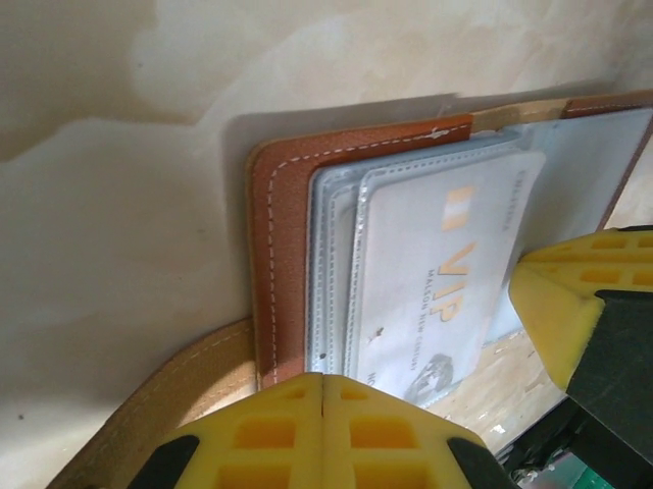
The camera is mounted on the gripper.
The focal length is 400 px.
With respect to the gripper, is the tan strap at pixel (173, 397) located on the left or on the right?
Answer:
Pretty sure it's left.
